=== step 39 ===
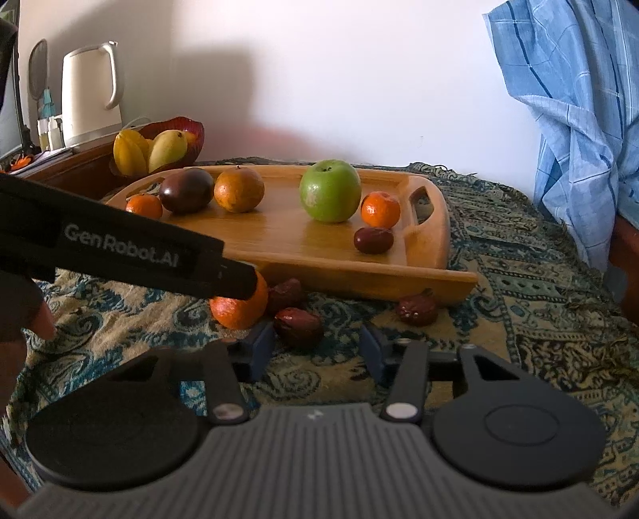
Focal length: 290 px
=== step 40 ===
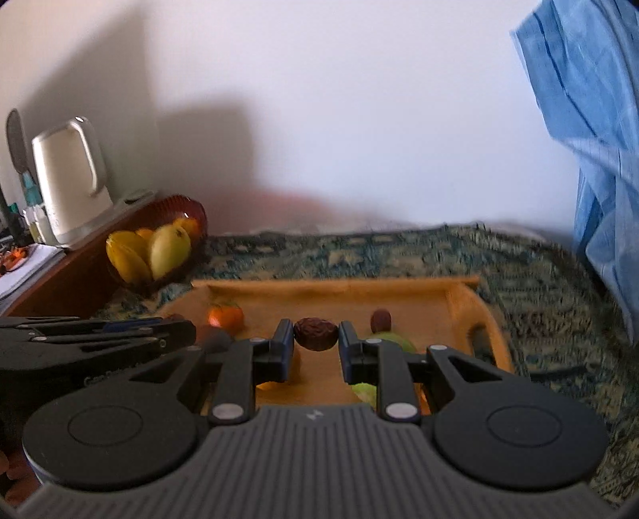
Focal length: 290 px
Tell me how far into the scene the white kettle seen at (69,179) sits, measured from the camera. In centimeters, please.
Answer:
Maybe 43.5 centimetres.
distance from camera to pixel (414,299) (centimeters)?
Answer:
It's roughly 33.1 centimetres from the lens.
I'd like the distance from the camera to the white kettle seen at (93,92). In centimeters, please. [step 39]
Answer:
Roughly 46.4 centimetres.
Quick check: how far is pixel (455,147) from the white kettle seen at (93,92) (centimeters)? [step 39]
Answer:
I get 85.3 centimetres.
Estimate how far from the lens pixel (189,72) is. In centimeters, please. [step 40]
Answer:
I'd estimate 53.4 centimetres.
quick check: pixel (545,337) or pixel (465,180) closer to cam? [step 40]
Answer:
The closer one is pixel (545,337).
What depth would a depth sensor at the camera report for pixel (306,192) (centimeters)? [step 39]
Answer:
I'd say 26.7 centimetres.
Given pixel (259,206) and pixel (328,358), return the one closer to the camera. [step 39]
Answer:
Looks like pixel (328,358).
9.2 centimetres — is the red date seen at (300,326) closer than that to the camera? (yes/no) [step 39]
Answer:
no
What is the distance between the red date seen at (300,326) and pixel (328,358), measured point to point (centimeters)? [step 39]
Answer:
Somewhere around 2.4 centimetres.
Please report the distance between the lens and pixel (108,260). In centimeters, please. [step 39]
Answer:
Around 6.5 centimetres.
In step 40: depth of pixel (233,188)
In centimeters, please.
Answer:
Depth: 65.4 centimetres.
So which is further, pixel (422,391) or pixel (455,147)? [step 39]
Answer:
Probably pixel (455,147).
